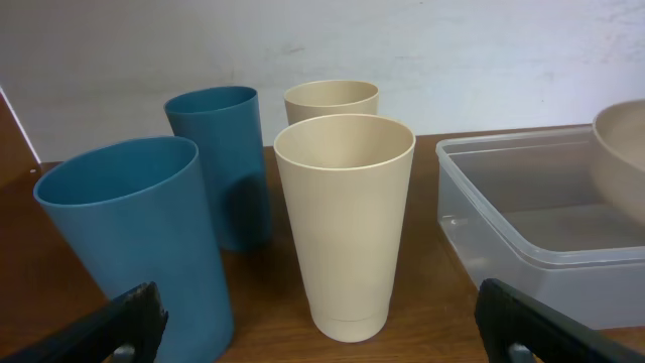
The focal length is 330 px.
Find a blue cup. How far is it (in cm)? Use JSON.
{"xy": [214, 114], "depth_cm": 28.2}
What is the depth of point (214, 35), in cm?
53.2
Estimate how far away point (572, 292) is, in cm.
23.2
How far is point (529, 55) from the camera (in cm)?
56.2
